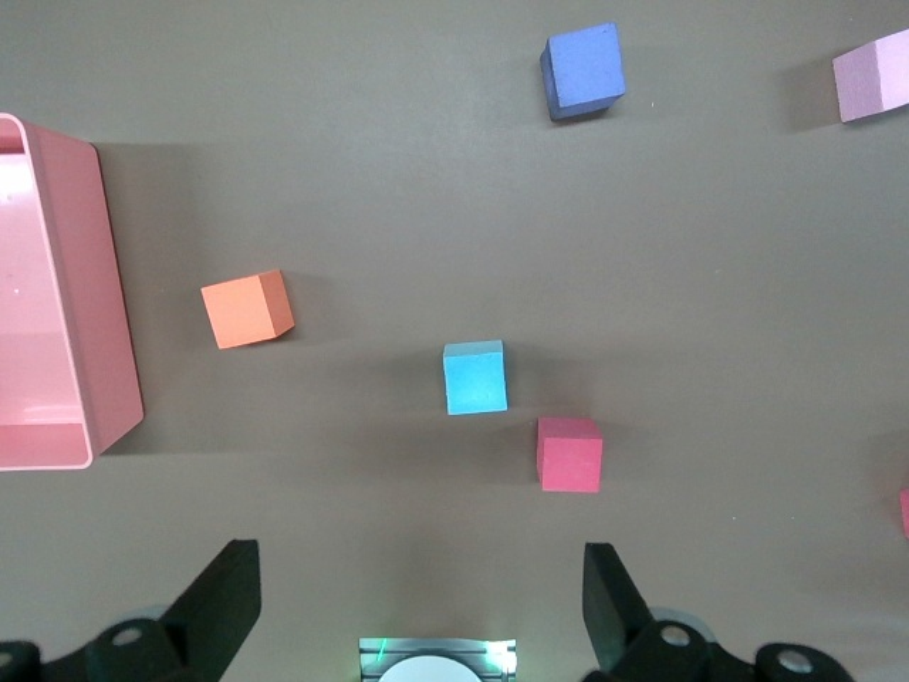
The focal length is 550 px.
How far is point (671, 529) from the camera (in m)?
0.63
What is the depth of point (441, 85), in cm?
53.5
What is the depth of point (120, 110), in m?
0.55
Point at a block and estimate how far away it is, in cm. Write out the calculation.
Pixel: (247, 309)
Edges: (209, 319), (287, 301)
Size in pixels = sqrt((287 - 209)^2 + (319 - 301)^2) = 80 px
Physical size: about 7.7 cm
Depth = focal length * physical size / size in pixels = 550 * 7.7 / 80 = 52.9 cm
